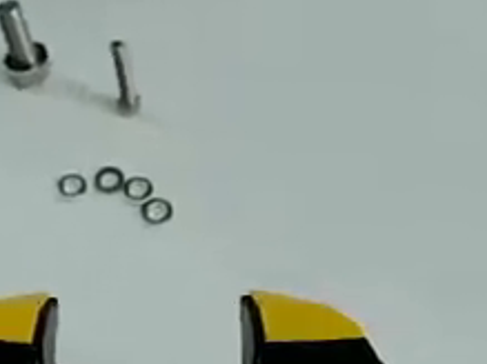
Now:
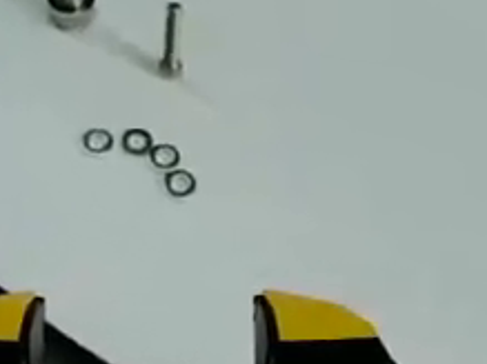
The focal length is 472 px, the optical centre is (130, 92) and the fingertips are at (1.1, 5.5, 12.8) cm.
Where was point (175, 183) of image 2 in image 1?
[152, 212]
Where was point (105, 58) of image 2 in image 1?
[69, 108]
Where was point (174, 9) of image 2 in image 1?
[118, 48]
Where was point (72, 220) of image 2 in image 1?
[59, 264]
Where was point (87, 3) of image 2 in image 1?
[41, 58]
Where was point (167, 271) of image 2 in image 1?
[156, 296]
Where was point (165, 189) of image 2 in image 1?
[143, 219]
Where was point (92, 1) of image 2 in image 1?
[45, 55]
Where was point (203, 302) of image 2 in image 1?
[193, 318]
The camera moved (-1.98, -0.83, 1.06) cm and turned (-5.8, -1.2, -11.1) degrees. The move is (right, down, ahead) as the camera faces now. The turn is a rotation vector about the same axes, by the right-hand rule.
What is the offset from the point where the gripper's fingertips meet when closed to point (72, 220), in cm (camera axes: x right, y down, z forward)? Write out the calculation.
In image 1: (59, 264)
Lens distortion: too large to triangulate
Depth by eye ≈ 26.0 cm
Right of the camera ≈ -3.3 cm
Down from the camera ≈ 7.3 cm
Offset = (right, down, depth) - fingertips = (-3.3, 7.3, 26.0) - (1.1, 5.5, 12.8) = (-4.4, 1.8, 13.2) cm
Would closing now pinch that exact spot? no
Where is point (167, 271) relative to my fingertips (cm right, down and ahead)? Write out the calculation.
In image 1: (156, 296)
Lens distortion: too large to triangulate
Depth by eye ≈ 24.1 cm
Right of the camera ≈ 2.0 cm
Down from the camera ≈ 9.7 cm
Offset = (right, down, depth) - fingertips = (2.0, 9.7, 24.1) - (1.1, 5.5, 12.8) = (0.9, 4.2, 11.3) cm
Would closing now pinch that exact spot? no
